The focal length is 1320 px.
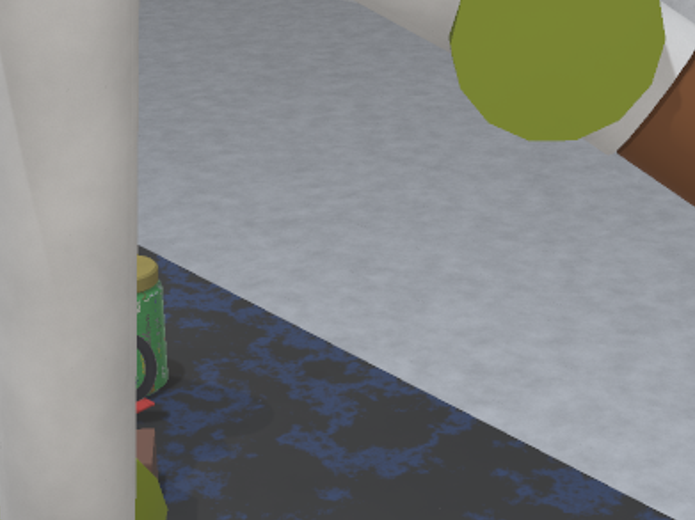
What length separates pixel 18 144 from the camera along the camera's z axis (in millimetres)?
627

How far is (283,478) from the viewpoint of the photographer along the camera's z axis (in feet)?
3.386

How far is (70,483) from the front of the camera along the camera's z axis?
69.9 cm

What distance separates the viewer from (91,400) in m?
0.685

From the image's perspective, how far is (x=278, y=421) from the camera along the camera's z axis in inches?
43.88

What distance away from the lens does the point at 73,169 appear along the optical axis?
0.632 meters
